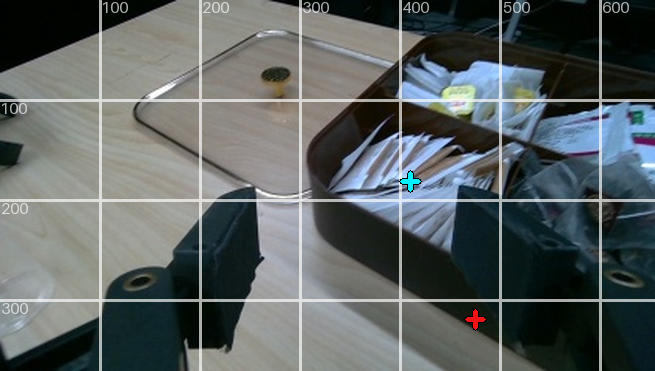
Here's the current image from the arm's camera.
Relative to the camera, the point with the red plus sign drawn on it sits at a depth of 19.9 centimeters.
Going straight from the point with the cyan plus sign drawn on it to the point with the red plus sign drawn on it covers 9.5 centimeters.
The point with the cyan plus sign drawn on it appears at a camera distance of 23.7 centimeters.
